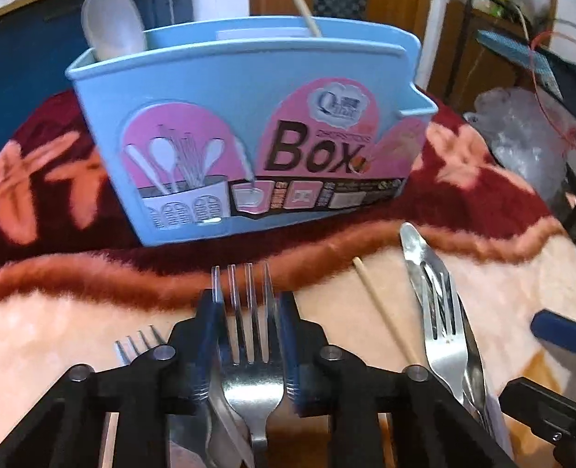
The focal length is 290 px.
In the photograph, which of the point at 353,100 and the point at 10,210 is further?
the point at 10,210

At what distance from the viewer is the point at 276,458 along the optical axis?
8.9 centimetres

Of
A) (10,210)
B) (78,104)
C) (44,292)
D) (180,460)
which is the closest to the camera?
(180,460)

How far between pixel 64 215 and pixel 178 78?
144 millimetres

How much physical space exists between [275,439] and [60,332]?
0.382 ft

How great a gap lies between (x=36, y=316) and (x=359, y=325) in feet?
0.564

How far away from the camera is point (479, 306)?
0.139 meters

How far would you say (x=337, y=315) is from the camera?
132 mm

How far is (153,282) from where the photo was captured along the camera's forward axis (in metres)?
0.132

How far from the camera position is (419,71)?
1189 mm

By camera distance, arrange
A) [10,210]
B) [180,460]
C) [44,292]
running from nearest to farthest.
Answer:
[180,460]
[44,292]
[10,210]

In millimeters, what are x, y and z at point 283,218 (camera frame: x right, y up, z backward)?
(-2, 8, -161)

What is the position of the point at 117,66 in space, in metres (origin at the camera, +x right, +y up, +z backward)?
(-0.058, 0.059, -0.074)

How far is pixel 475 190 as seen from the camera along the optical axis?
0.202 meters

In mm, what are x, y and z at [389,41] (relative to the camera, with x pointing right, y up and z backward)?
(74, 129, -155)

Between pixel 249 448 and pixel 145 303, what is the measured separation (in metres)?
0.084

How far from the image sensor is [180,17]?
96.4 centimetres

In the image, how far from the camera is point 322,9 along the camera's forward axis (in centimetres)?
100.3

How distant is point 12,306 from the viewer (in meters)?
0.104

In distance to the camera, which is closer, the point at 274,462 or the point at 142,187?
the point at 274,462

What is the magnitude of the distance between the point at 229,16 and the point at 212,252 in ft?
4.799

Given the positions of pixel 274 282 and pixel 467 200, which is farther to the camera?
pixel 467 200

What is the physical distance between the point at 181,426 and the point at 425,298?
13.1cm
